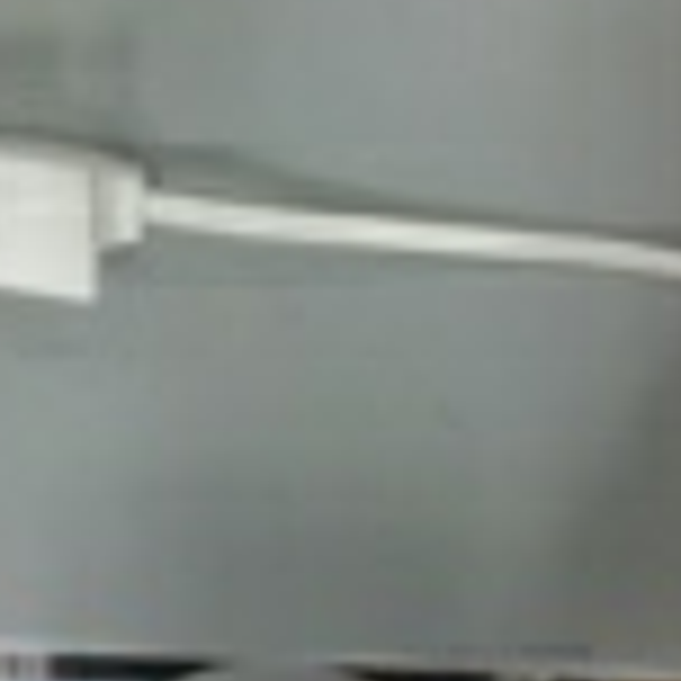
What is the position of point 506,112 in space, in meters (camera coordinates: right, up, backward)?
(0.037, 0.051, -0.311)

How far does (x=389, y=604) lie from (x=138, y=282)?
0.115 m

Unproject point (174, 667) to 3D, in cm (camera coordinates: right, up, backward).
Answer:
(-6.4, -12.5, -51.1)

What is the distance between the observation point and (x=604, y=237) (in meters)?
0.324

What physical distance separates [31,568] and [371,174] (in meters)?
0.140

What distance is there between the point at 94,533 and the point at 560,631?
131 mm

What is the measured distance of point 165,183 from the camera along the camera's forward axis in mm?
312

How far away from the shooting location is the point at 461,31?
30.3 cm

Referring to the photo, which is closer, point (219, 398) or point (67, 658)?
point (219, 398)

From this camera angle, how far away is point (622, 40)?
0.306 m

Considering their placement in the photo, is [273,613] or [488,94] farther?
[273,613]

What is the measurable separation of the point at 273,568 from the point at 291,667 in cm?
15.3

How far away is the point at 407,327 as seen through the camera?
33.4 cm

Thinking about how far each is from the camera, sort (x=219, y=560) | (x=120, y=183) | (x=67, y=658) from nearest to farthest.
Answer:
(x=120, y=183) < (x=219, y=560) < (x=67, y=658)

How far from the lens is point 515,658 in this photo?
379 millimetres

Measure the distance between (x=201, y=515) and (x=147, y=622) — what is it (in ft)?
0.127

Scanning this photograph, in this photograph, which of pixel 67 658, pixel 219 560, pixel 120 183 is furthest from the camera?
pixel 67 658

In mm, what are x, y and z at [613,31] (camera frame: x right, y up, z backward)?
(59, 67, -305)

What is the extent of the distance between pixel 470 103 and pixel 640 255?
0.178 feet

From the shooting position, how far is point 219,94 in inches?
12.05

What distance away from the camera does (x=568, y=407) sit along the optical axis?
1.131 feet

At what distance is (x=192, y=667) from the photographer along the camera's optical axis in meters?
0.511

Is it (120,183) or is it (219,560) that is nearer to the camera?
(120,183)
